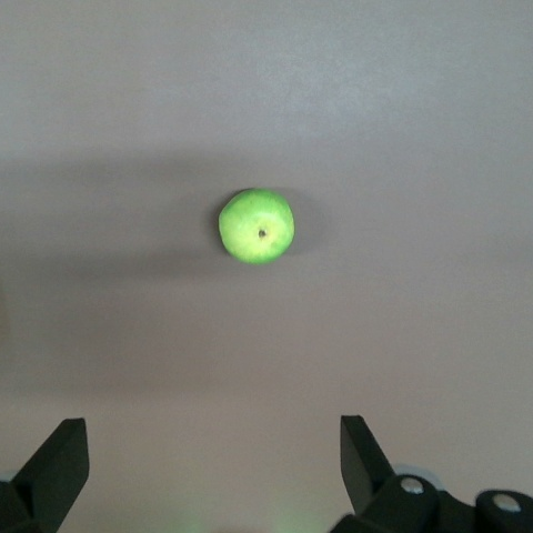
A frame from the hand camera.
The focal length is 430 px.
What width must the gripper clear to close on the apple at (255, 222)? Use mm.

The apple at (255, 222): about 76 mm.

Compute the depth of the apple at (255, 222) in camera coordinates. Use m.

Close to 0.422 m.

